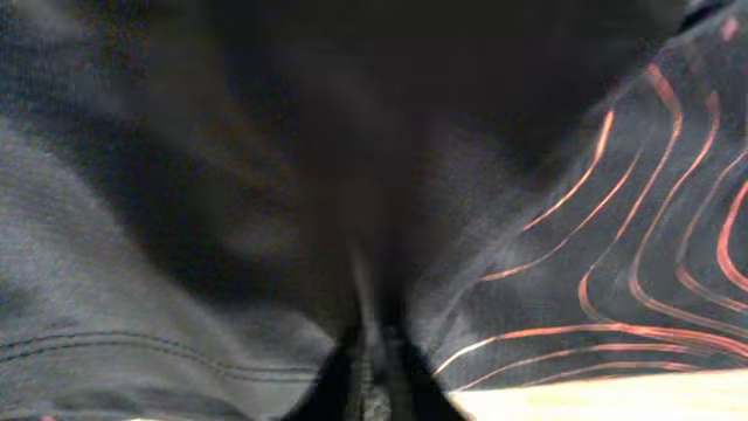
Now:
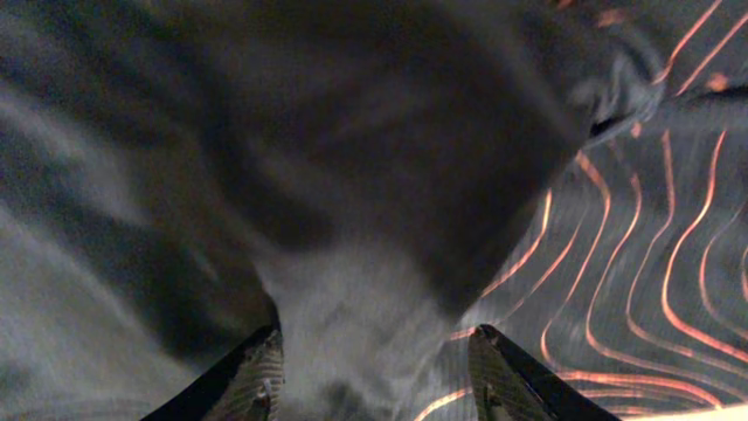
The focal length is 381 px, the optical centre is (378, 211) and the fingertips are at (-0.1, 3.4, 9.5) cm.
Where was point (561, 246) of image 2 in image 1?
[617, 175]
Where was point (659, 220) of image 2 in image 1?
[733, 152]
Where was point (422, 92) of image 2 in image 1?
out of view
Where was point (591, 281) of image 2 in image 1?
[645, 219]
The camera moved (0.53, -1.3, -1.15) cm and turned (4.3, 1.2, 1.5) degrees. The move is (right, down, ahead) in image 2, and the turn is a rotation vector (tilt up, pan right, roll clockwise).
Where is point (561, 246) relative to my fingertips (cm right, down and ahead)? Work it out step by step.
Match in image 1: (617, 175)
Lens distortion: small
Without the rotation = (617, 175) rotated by (-4.3, -1.2, -1.5) degrees = (604, 198)
Disparity in y = 198 - 246 = -48 px
Pixels from centre = 198 - 211 = -13 px
Depth = (focal length · move down - pixels from centre · move ahead) / disparity = (381 · (-1.3) - (-13) · (-1.15)) / (-48) = (-495.3 - 14.95) / (-48) = -510.25 / (-48) = 10.6 cm
Right of the camera = (x - centre x) · depth / focal length = (561 - 378) · 10.6 / 381 = 5.1 cm
Down from the camera = (y - centre y) · depth / focal length = (246 - 211) · 10.6 / 381 = 1.0 cm
Offset = (right, down, depth) - fingertips = (5.1, 1.0, 10.6) - (-0.1, 3.4, 9.5) = (5.2, -2.4, 1.1) cm
Between the fingers? no
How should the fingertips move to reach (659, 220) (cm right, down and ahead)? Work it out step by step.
Match in image 1: (733, 152)
Lens distortion: small
Without the rotation = (733, 152) rotated by (-4.3, -1.2, -1.5) degrees = (714, 173)
Disparity in x = 714 - 659 = 55 px
Pixels from centre = 714 - 378 = 336 px
Depth = (focal length · move right - pixels from centre · move ahead) / disparity = (381 · 0.53 - 336 · (-1.15)) / 55 = (201.93 - (-386.4)) / 55 = 588.33 / 55 = 10.7 cm
Right of the camera = (x - centre x) · depth / focal length = (659 - 378) · 10.7 / 381 = 7.9 cm
Down from the camera = (y - centre y) · depth / focal length = (220 - 211) · 10.7 / 381 = 0.3 cm
Offset = (right, down, depth) - fingertips = (7.9, 0.3, 10.7) - (-0.1, 3.4, 9.5) = (8.0, -3.1, 1.2) cm
Between the fingers? no
